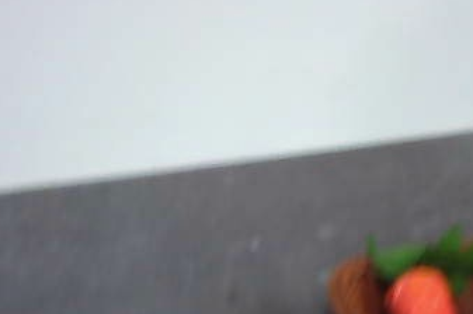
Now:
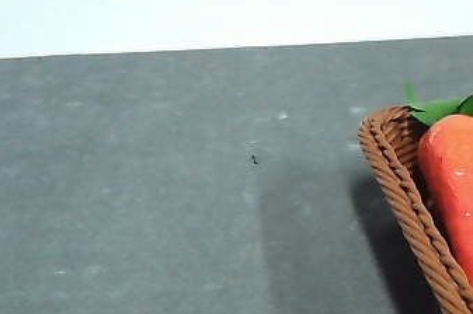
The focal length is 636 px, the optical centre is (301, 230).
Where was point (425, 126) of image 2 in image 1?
[389, 282]
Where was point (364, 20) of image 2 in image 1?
[325, 132]
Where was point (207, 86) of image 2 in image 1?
[180, 213]
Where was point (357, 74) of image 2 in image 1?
[322, 190]
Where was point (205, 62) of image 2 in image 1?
[177, 184]
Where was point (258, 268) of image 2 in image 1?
out of view
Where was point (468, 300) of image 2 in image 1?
out of view
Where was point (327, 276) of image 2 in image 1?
out of view
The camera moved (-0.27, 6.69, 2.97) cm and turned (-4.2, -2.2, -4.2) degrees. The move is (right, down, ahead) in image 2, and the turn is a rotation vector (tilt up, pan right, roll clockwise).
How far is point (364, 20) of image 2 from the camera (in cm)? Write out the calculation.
Same point in image 1: (325, 132)
Lens distortion: small
Corrected for the turn = (325, 132) rotated by (4.2, 2.2, 4.2) degrees = (359, 86)
Shift in y = 86 - 20 = 66 px
Pixels from centre = 86 - 230 = -144 px
Depth = (focal length * move down - pixels from centre * move ahead) / shift = (636 * 6.69 - (-144) * 2.97) / 66 = (4254.84 - (-427.68)) / 66 = 4682.52 / 66 = 70.9 cm
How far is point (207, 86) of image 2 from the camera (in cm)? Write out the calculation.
Same point in image 1: (180, 213)
Lens distortion: small
Corrected for the turn = (180, 213) rotated by (4.2, 2.2, 4.2) degrees = (208, 159)
Shift in y = 159 - 86 = 73 px
Pixels from centre = 159 - 230 = -71 px
Depth = (focal length * move down - pixels from centre * move ahead) / shift = (636 * 6.69 - (-71) * 2.97) / 73 = (4254.84 - (-210.87)) / 73 = 4465.71 / 73 = 61.2 cm
